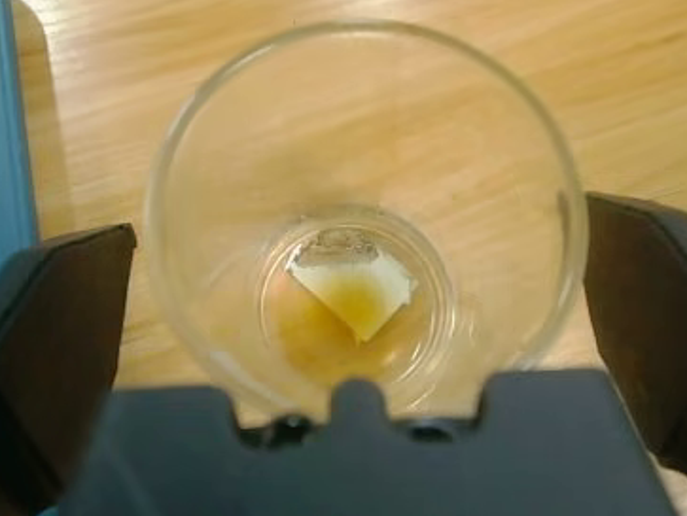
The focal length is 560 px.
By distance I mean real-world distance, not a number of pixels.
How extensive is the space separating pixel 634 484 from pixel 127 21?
20.2 centimetres

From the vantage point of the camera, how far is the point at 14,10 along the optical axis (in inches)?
7.58

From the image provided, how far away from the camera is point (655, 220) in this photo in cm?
9.0

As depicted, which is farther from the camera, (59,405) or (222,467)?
(59,405)

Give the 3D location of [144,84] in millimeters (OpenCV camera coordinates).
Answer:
(-66, -57, 186)

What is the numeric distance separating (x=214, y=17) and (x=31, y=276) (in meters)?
0.139

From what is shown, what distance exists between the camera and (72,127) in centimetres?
18.0

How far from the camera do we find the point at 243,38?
19.3 cm

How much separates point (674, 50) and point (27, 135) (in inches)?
8.67

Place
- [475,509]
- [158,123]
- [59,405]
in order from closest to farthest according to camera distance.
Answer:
[475,509]
[59,405]
[158,123]

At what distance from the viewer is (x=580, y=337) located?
16.7 cm

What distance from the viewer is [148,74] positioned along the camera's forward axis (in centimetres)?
18.7

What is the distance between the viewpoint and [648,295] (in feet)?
0.295

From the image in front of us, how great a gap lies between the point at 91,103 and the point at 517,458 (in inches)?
7.04

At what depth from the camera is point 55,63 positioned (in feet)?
0.614

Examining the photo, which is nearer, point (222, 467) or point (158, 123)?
point (222, 467)

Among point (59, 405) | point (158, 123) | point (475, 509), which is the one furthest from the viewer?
point (158, 123)

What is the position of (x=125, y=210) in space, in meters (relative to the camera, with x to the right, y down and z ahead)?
(-0.067, -0.015, 0.173)

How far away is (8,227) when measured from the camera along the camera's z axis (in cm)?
16.8

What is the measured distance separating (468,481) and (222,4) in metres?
0.191

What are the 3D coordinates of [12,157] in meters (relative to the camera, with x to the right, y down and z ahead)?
(-0.101, -0.031, 0.172)

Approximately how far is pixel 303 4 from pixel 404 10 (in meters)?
0.035

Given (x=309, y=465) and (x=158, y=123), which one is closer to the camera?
(x=309, y=465)
